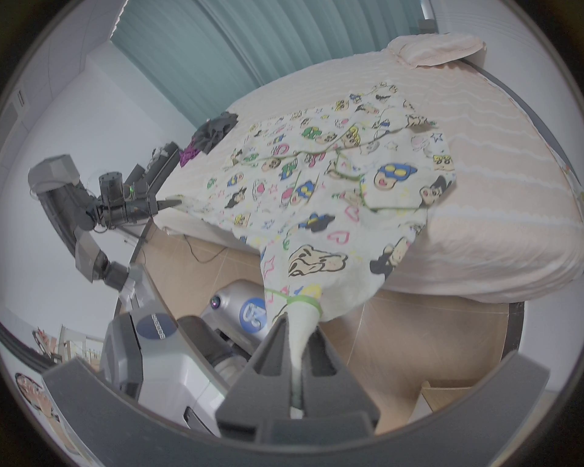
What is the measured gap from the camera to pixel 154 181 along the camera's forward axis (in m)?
1.853

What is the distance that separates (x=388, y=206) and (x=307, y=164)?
164 mm

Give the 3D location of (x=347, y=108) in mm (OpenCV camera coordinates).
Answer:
(146, -327, 335)

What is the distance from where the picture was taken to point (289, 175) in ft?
0.945

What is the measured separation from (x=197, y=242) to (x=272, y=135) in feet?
3.534

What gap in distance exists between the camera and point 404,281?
258 mm

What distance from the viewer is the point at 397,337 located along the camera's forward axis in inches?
15.99

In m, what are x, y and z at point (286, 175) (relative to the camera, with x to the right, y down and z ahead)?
(-0.010, -0.112, 0.293)

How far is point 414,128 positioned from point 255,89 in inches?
70.24

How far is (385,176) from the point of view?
0.614ft

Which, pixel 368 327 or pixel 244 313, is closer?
pixel 244 313

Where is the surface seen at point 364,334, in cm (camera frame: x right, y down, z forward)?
(25.0, 34.8, 45.6)

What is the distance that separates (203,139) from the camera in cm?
67.2

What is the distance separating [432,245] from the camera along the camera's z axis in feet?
0.550

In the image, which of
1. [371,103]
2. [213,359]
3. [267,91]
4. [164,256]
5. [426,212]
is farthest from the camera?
[164,256]

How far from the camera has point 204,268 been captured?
97.8 centimetres

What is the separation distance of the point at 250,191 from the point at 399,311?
0.595 metres

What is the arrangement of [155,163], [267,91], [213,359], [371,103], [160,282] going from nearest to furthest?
[213,359], [371,103], [267,91], [160,282], [155,163]

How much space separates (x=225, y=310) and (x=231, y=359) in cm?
20.5

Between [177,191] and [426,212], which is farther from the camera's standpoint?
[177,191]

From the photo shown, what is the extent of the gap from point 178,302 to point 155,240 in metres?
1.298

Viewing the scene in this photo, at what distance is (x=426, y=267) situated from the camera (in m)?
0.195

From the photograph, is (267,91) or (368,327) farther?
(267,91)
